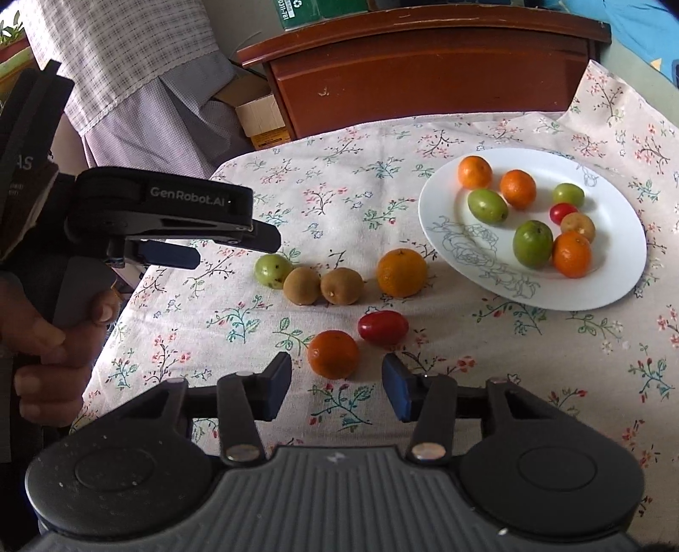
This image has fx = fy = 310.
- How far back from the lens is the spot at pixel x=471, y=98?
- ~33.1 cm.
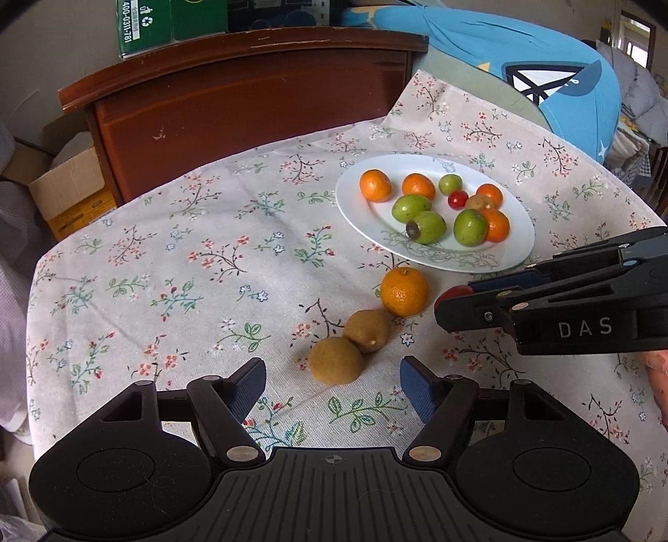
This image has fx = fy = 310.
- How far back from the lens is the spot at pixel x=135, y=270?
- ~23.4 cm.
